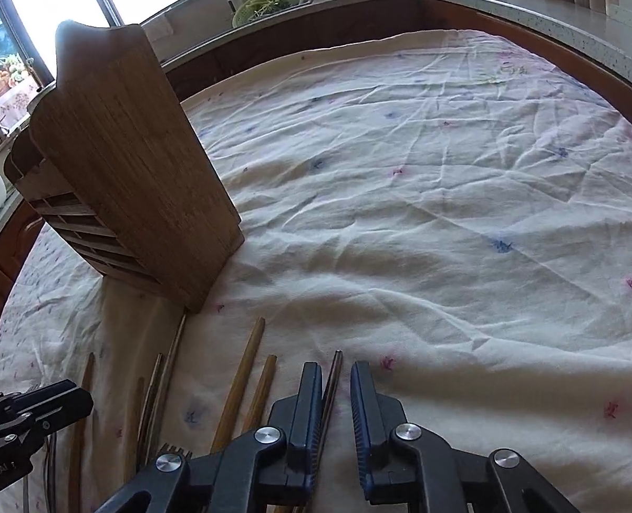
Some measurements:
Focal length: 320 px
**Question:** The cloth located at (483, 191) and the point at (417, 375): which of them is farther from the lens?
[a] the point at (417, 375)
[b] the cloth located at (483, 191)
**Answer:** b

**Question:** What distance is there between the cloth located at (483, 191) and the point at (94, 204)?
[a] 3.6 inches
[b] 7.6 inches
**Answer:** b

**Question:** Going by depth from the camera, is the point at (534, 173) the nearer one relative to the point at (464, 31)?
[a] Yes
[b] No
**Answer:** a

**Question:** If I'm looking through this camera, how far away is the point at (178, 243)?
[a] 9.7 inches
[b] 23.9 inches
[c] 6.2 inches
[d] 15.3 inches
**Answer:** c

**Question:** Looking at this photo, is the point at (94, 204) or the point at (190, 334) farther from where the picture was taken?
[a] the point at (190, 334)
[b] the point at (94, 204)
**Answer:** a

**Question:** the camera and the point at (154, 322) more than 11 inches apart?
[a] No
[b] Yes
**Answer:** a

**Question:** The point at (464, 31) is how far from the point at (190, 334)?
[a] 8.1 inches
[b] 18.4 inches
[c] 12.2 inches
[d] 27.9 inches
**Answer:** b

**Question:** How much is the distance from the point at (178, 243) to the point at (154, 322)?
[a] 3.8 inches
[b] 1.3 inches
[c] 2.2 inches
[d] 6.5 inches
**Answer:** c

